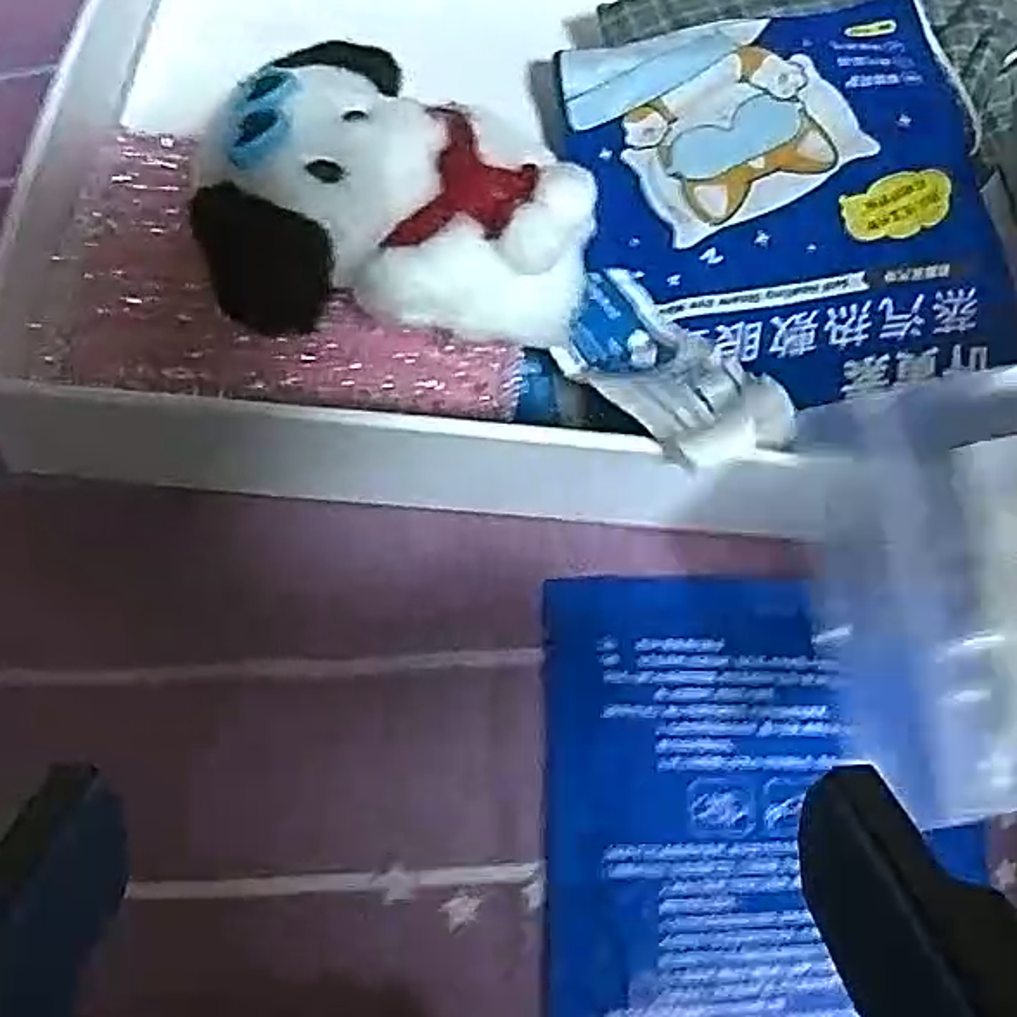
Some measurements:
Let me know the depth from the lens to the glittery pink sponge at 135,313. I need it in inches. 8.6 inches
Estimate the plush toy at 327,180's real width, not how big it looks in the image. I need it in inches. 2.9 inches
